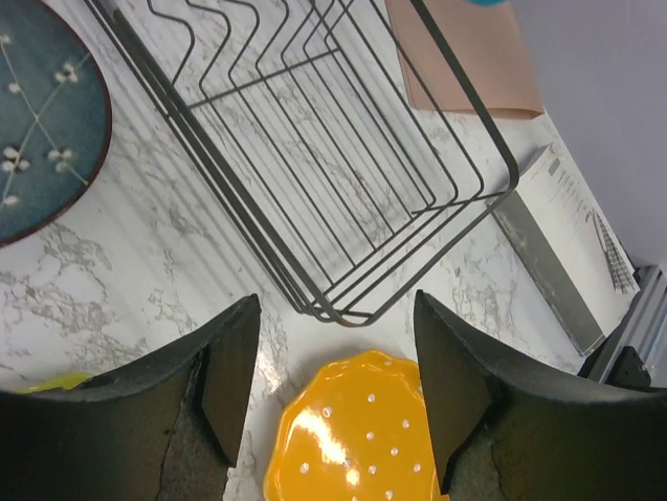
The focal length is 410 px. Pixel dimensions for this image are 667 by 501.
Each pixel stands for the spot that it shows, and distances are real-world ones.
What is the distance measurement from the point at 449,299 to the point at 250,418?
251 millimetres

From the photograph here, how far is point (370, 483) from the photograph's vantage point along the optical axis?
14.03 inches

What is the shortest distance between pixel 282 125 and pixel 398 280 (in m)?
0.20

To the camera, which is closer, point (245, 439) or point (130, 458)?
point (130, 458)

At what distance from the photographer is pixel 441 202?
0.49 meters

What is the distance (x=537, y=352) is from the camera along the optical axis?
518 mm

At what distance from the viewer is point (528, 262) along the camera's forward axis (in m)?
0.54

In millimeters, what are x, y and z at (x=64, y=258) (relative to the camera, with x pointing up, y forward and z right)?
(-6, 291, -191)

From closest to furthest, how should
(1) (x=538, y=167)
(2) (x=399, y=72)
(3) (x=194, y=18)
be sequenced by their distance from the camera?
(3) (x=194, y=18), (2) (x=399, y=72), (1) (x=538, y=167)

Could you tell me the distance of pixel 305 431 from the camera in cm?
33.8

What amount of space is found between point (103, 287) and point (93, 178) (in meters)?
0.08

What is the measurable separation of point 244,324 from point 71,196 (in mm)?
224

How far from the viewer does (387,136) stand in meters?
0.47

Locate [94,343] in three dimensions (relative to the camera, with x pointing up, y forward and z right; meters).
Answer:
(-0.065, 0.289, -0.168)

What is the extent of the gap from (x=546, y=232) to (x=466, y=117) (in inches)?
7.31

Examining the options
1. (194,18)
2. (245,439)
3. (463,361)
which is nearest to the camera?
(463,361)

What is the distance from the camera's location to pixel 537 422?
5.4cm

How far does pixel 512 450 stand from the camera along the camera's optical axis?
6.3 centimetres

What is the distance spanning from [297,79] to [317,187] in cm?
11.7

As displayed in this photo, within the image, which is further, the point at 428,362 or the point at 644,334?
the point at 644,334

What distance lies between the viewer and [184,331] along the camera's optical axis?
0.32 m

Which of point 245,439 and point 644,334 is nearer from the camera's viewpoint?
point 245,439

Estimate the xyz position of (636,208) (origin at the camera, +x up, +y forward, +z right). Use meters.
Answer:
(0.075, 0.704, 0.531)
